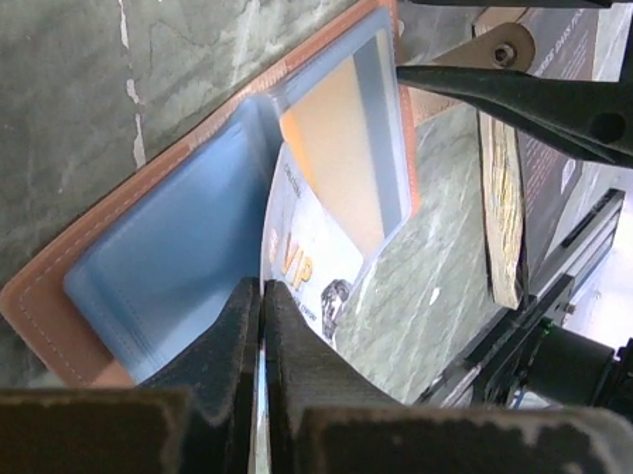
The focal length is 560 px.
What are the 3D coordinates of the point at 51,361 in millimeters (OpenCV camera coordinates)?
(-63, 30, 126)

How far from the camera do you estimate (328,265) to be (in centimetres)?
19.7

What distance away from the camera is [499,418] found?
0.039 metres

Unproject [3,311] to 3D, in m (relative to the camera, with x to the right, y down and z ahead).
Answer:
(-0.069, 0.016, 0.116)

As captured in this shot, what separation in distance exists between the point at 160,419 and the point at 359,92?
0.526 ft

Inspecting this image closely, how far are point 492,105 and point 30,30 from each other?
0.484 ft

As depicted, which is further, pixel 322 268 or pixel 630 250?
pixel 630 250

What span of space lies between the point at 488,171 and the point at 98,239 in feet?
0.775

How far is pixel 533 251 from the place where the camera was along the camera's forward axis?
0.383 m

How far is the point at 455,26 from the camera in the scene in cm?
23.9

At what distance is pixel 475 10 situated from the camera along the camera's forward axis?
24.9 cm

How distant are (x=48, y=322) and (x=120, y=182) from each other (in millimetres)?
37

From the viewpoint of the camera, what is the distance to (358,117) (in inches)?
7.35

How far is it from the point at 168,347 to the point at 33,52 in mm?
81

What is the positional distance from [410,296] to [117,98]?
0.661ft

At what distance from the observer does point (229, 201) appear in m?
0.151

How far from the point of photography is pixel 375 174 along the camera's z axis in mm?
207

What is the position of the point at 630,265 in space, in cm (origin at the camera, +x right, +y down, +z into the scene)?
(39.3, 3.6, 72.6)

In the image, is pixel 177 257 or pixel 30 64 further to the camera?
pixel 177 257

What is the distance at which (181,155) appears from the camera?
141mm

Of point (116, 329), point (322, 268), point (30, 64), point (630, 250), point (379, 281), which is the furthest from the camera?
point (630, 250)

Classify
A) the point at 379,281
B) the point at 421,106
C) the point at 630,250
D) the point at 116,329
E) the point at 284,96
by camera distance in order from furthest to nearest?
the point at 630,250
the point at 379,281
the point at 421,106
the point at 284,96
the point at 116,329

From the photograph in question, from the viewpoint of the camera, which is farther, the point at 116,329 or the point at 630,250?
the point at 630,250
